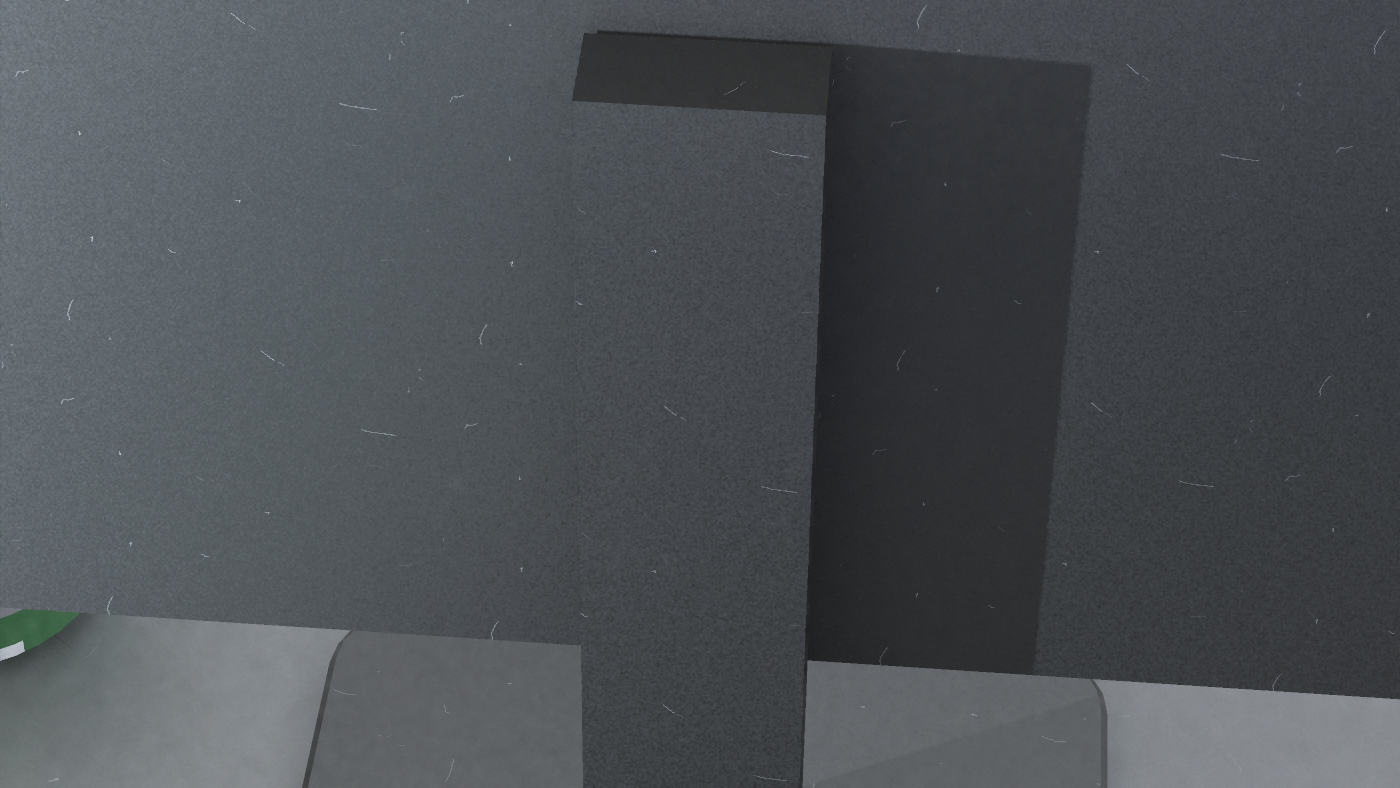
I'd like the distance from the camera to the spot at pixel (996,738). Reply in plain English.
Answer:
In camera coordinates, the spot at pixel (996,738) has a depth of 103.4 centimetres.
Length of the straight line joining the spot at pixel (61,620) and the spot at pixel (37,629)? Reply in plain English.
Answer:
Measured in 3D, the distance from the spot at pixel (61,620) to the spot at pixel (37,629) is 0.9 centimetres.
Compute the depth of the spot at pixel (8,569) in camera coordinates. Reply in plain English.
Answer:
The distance from the camera to the spot at pixel (8,569) is 95.1 centimetres.
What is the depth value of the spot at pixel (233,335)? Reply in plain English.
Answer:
The spot at pixel (233,335) lies at roughly 89.2 centimetres from the camera.
